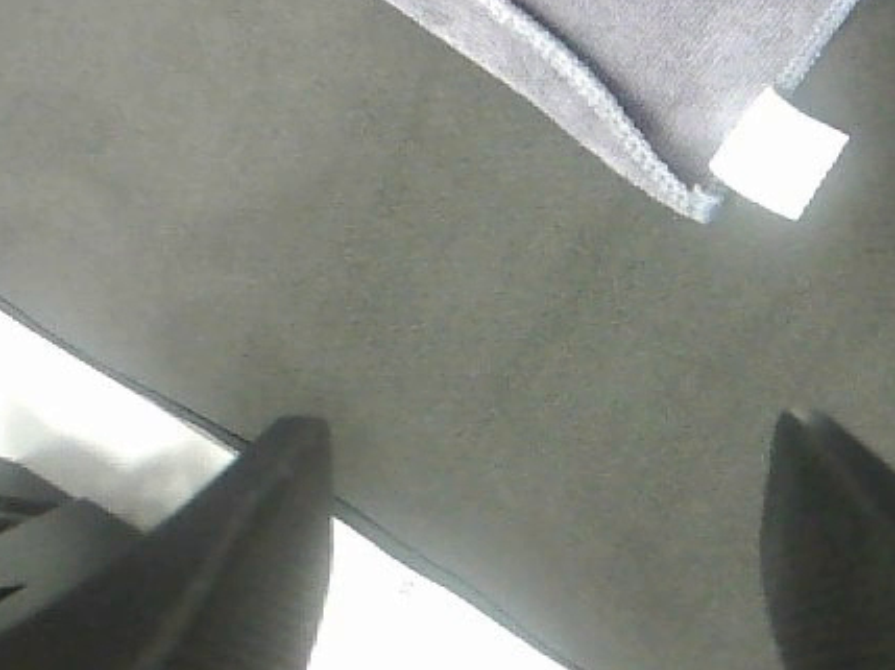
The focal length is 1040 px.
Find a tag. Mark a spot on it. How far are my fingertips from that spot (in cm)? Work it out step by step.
Where the fingertips would meet: pixel (546, 491), depth ≈ 12.0 cm
Tag: pixel (779, 155), depth ≈ 26.7 cm
Ahead = object depth - fingertip depth = 26.7 - 12.0 = 14.7 cm
Right of the fingertips ≈ 6.0 cm
Down from the fingertips ≈ -4.8 cm
Total distance = √(ahead² + right² + down²) = √(14.7² + 6.0² + (-4.8)²) = 16.6 cm
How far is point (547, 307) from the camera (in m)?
0.30
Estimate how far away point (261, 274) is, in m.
0.32
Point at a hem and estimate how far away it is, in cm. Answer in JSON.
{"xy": [528, 44], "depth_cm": 27.3}
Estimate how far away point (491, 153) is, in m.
0.29
